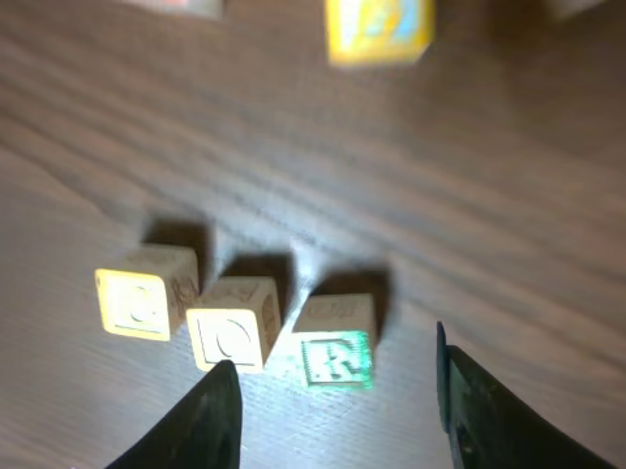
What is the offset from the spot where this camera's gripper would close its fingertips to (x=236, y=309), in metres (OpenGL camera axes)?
(-0.033, 0.005, -0.074)

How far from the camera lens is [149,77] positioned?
0.18 metres

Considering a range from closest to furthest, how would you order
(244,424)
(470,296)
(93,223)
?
(470,296)
(93,223)
(244,424)

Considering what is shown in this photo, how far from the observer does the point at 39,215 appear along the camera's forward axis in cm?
20.9

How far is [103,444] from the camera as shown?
10.00 inches

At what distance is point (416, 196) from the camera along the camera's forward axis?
0.555ft

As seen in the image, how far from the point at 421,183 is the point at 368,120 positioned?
33 millimetres

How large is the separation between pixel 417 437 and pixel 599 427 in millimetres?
82

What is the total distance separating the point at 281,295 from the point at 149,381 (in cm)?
9.5

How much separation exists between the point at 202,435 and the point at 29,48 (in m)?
0.19

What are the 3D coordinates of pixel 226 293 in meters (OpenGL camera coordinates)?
(-0.037, -0.025, -0.182)

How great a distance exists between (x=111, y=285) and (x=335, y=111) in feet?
0.38

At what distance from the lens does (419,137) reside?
162mm

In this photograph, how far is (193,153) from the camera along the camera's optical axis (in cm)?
18.3

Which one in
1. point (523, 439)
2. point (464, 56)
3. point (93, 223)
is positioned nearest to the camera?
point (523, 439)

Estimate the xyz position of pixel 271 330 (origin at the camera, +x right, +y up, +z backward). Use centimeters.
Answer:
(-1.8, -4.2, -18.7)

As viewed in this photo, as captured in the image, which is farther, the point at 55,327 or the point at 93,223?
the point at 55,327

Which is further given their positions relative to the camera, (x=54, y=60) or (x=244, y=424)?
(x=244, y=424)

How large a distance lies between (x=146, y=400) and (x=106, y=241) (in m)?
0.09

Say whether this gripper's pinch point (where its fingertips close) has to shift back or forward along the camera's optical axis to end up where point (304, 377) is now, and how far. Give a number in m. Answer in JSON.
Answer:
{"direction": "forward", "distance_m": 0.076}

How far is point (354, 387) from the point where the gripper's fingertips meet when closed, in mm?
79

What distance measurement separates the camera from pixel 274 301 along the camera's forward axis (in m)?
0.19

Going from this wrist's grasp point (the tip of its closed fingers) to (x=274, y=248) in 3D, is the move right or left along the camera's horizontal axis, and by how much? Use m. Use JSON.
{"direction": "left", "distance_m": 0.020}

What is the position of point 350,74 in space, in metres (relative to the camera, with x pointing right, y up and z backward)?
(0.014, 0.061, -0.160)

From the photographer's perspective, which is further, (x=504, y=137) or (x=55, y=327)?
(x=55, y=327)

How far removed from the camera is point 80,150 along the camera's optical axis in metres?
0.19

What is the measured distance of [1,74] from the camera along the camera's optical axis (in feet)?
0.62
